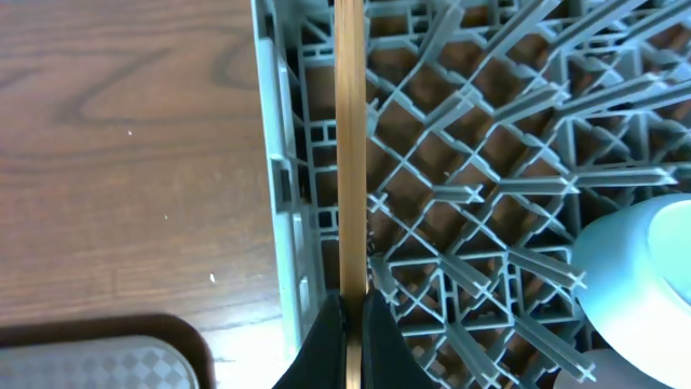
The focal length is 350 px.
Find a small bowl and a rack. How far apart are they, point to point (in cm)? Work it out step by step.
Small bowl: pixel (642, 282), depth: about 18.9 cm
Rack: pixel (455, 162), depth: about 28.3 cm
Gap in the image plane: about 10.3 cm
Depth gap = 28.3 - 18.9 = 9.4 cm
Straight-line distance = sqrt(gap in the image plane^2 + depth gap^2) = sqrt(10.3^2 + 9.4^2) = 13.9 cm
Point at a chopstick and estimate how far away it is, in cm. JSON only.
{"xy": [350, 141], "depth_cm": 8.7}
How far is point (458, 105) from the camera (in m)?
0.209
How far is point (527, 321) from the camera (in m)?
0.267
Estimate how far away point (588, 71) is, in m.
0.267
